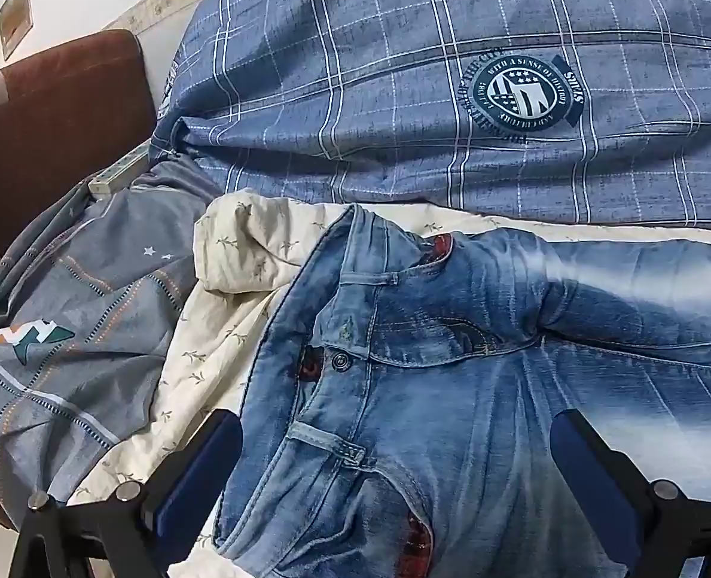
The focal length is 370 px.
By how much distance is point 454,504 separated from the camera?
168mm

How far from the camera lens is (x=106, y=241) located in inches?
15.14

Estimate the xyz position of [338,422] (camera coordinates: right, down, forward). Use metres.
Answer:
(-0.012, 0.086, 0.227)

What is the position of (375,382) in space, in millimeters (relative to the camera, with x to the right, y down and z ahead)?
(14, 68, 258)

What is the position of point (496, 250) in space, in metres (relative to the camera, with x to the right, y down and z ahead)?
(0.131, -0.037, 0.324)

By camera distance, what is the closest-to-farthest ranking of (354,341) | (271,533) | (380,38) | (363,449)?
(271,533) → (363,449) → (354,341) → (380,38)

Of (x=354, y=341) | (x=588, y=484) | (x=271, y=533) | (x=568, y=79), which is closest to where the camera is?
(x=588, y=484)

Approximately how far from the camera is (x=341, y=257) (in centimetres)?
37.7

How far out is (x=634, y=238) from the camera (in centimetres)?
33.9

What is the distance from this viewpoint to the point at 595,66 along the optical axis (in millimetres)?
331

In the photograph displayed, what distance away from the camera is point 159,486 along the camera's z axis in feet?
0.226

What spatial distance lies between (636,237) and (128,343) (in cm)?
57.3

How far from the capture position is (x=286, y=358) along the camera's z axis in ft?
0.951

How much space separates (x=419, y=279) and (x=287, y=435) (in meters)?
0.177

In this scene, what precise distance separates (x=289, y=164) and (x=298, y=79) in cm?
13.3

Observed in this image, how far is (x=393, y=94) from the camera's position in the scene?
424 millimetres

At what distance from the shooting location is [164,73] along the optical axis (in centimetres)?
78.2

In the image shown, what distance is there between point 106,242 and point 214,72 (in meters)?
0.274

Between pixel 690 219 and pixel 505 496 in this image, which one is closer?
pixel 505 496

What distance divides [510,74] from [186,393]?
0.509m

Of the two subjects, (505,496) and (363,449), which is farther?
(363,449)

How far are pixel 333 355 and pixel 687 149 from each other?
1.671 ft
